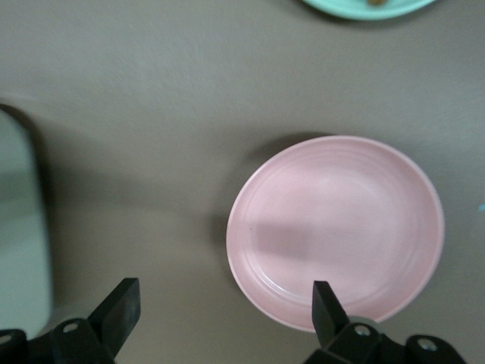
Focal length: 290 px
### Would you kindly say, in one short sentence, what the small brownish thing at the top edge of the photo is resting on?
It is resting on a mint-green dish.

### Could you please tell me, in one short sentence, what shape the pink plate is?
The pink plate is round.

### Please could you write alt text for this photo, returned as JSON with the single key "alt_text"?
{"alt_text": "A pink plate on a grey surface, seen above black gripper fingers, with pale green items partly in view at the left and top edges."}

### How far are the tips of the gripper jaws from the pink plate near x=337, y=231? A rough figure will do. Spell it out.
Seventeen centimetres.

